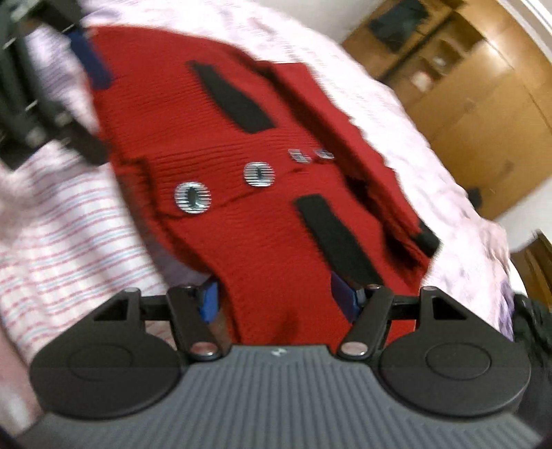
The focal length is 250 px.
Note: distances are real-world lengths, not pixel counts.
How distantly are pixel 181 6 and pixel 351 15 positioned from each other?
327.1 cm

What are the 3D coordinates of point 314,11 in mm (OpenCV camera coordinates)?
(394, -2279, 2206)

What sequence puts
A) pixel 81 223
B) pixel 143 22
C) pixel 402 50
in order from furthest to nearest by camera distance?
1. pixel 402 50
2. pixel 143 22
3. pixel 81 223

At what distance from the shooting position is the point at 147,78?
0.579 feet

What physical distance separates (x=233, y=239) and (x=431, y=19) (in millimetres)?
3642

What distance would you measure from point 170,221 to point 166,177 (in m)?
0.03

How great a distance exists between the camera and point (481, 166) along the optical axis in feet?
7.02

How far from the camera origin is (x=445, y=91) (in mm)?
2104

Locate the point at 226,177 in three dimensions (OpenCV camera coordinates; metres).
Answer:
(-0.039, -0.027, 0.184)

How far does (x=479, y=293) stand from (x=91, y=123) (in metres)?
0.80

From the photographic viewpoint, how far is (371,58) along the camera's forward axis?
9.014 feet

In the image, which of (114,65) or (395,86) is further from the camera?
(395,86)

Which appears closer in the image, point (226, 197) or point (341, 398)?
point (341, 398)

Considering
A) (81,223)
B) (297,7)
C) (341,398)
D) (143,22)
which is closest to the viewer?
(341,398)

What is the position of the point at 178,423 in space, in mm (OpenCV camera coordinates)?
(-18, 38, 32)

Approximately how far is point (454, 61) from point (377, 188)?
3.29 meters

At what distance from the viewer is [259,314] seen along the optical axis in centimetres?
15.0

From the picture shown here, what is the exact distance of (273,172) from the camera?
22.5 centimetres

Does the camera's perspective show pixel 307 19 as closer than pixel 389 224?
No

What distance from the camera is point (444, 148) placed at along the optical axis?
91.11 inches

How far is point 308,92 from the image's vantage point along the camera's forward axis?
39.9cm

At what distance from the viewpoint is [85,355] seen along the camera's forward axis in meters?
0.04

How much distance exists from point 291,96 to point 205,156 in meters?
0.23
